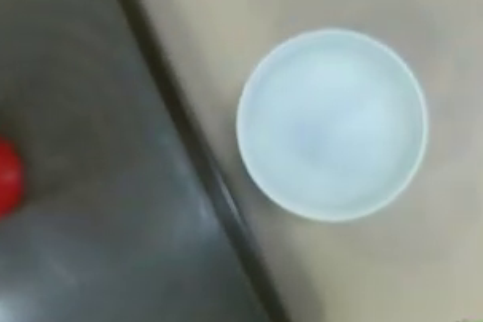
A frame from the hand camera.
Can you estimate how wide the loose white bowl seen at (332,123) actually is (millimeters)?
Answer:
113 millimeters.
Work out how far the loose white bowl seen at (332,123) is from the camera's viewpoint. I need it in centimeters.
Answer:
38.4 centimeters.
